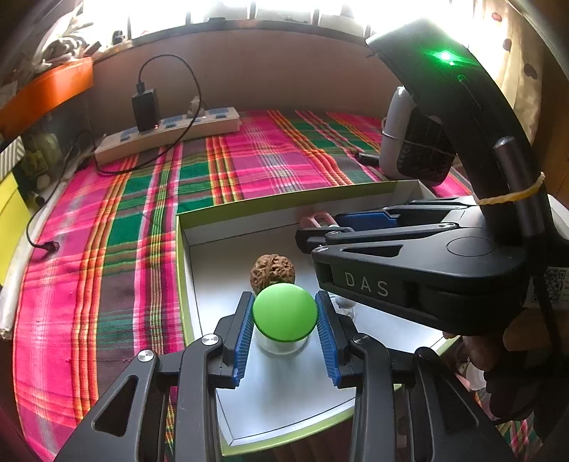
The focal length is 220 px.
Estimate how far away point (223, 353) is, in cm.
7.3
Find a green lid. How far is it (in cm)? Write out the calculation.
Position in the image: (285, 313)
Edges: (253, 312), (317, 312)
Size in the image = 317 − 253 = 64 px
Actual size ≈ 3.2 cm
Depth = focal length × actual size ÷ size in the image = 220 × 3.2 ÷ 64 = 11.0 cm
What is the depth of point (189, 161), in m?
0.25
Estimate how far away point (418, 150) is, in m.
0.22
